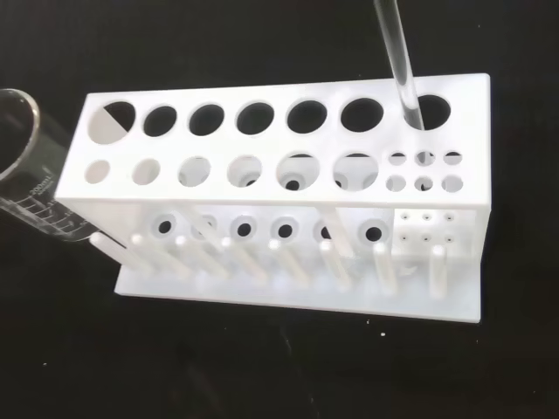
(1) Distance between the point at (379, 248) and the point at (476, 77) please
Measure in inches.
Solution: 3.7 inches.
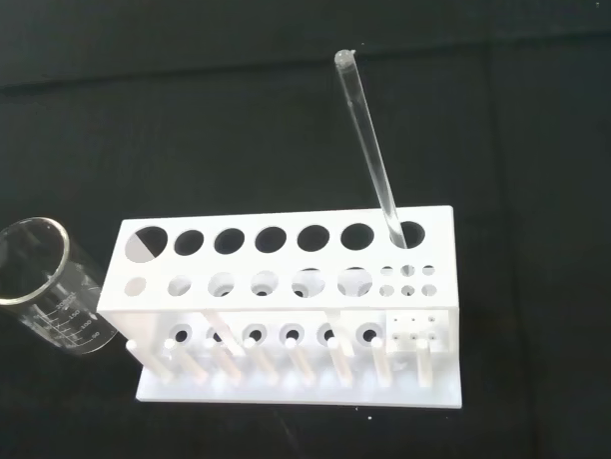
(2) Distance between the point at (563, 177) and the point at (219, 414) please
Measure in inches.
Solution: 12.5 inches.
